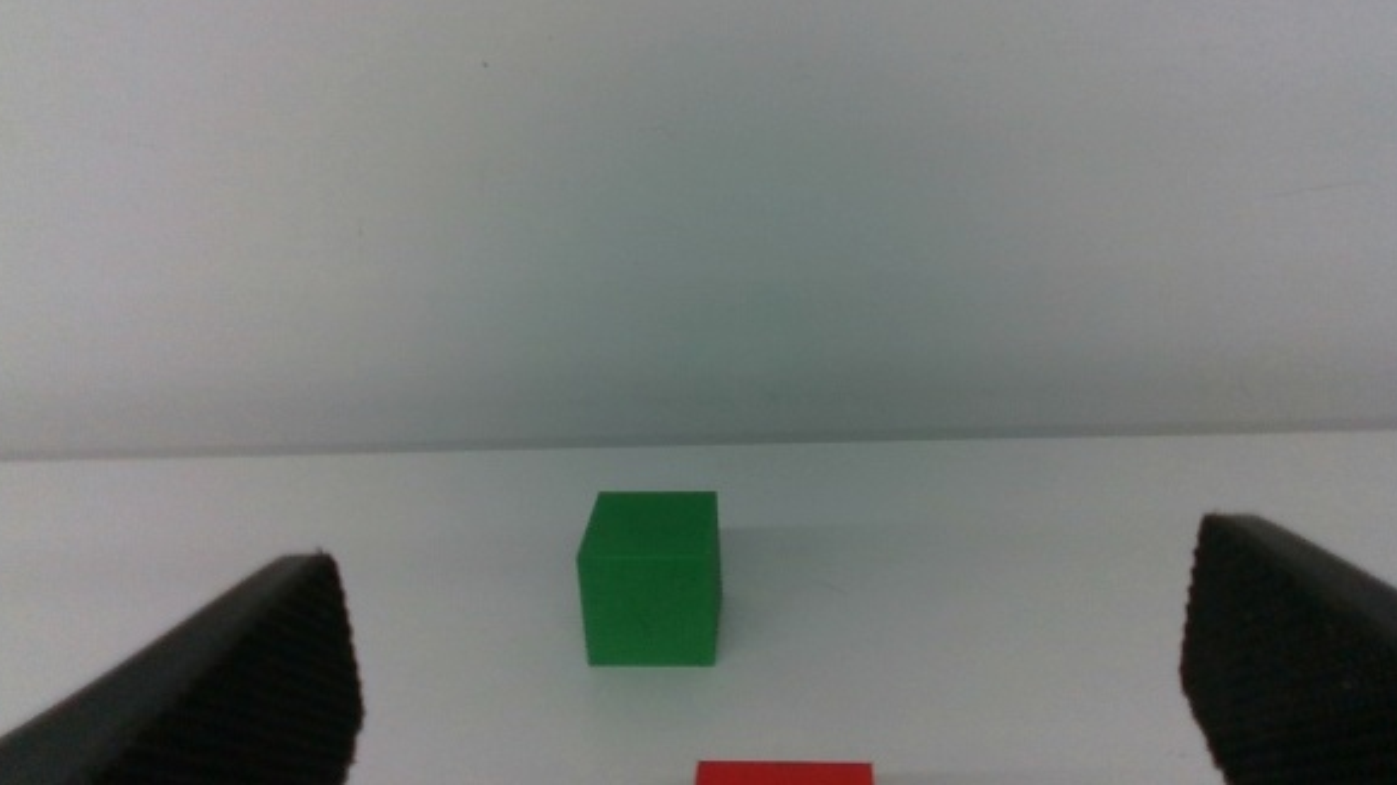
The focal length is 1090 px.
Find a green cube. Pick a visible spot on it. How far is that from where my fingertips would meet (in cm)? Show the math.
Where the fingertips would meet: pixel (785, 650), depth ≈ 11.9 cm
Green cube: pixel (656, 579), depth ≈ 41.4 cm
Ahead = object depth - fingertip depth = 41.4 - 11.9 = 29.5 cm
Right of the fingertips ≈ -3.1 cm
Down from the fingertips ≈ 5.2 cm
Distance = sqrt(ahead^2 + right^2 + down^2) = sqrt(29.5^2 + (-3.1)^2 + 5.2^2) = 30.1 cm
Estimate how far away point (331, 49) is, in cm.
59.2
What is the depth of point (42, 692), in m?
0.420
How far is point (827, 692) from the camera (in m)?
0.415
